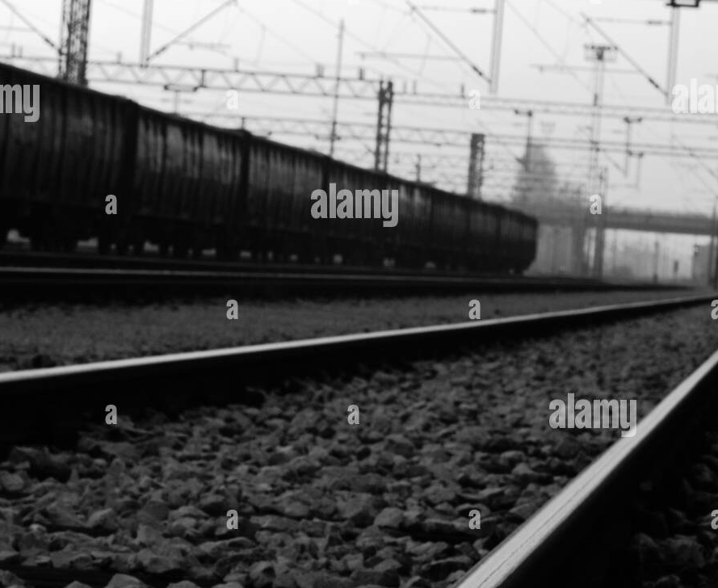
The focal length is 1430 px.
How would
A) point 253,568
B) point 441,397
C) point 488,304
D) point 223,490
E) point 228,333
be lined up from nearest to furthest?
point 253,568
point 223,490
point 441,397
point 228,333
point 488,304

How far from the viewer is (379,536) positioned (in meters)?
4.56

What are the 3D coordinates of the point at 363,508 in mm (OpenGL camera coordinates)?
(17, -738, -4955)

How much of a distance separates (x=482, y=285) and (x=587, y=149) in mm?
42161

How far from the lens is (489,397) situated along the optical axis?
9094 millimetres

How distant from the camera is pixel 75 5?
32.9 metres

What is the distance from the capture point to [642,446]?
5.63 meters

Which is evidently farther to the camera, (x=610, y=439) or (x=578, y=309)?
(x=578, y=309)

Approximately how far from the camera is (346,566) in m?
4.11

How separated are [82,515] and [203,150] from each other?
85.1ft

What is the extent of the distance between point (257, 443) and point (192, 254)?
25.4m

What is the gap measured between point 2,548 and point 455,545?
1.42m

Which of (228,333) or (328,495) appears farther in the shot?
(228,333)

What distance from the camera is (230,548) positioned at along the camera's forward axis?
4274mm

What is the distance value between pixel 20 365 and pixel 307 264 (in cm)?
2906

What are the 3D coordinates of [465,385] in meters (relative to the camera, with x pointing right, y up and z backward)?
(0.72, -0.62, -9.73)

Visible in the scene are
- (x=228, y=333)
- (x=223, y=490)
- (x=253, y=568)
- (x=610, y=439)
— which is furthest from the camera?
(x=228, y=333)

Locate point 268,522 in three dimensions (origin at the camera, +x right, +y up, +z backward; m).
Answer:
(-0.29, -0.74, -4.68)

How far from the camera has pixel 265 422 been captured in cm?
706

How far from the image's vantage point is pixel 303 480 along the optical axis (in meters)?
5.67

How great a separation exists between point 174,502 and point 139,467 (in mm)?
672

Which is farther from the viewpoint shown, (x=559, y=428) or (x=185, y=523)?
(x=559, y=428)

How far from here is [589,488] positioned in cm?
437
